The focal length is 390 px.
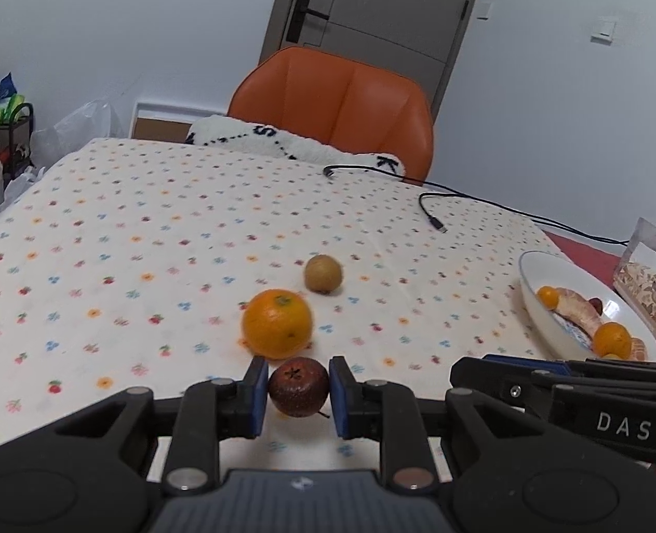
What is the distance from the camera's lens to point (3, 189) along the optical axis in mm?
1088

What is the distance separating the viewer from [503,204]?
4.350ft

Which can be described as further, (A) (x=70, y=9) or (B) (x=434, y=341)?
(A) (x=70, y=9)

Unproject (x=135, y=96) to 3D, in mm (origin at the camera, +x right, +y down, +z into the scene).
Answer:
(-817, -742, 1403)

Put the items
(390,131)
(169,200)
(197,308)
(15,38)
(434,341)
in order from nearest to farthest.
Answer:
(197,308)
(434,341)
(169,200)
(390,131)
(15,38)

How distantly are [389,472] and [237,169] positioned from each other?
416 mm

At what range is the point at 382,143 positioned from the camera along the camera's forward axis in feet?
2.864

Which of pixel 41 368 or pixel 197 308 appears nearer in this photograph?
pixel 41 368

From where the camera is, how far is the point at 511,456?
61 millimetres

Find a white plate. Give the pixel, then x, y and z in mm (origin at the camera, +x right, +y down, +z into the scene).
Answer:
(538, 311), at (177, 36, 288)

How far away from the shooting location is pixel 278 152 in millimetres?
778

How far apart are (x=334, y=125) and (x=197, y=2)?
98.1 cm

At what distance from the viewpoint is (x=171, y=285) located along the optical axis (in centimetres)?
23.3

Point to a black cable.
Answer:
[434, 223]

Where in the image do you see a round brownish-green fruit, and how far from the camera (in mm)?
(323, 273), 266 mm

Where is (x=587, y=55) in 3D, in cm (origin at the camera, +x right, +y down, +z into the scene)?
(87.0, -69.3, 92.1)

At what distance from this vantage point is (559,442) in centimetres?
6.3

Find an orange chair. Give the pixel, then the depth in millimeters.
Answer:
(335,103), 881 millimeters

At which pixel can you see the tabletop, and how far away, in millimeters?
(96, 259), 229 millimeters

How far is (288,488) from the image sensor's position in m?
0.056

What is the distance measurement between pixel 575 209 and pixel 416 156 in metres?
0.610

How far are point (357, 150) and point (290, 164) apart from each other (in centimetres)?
43.8

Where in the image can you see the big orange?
[278,324]
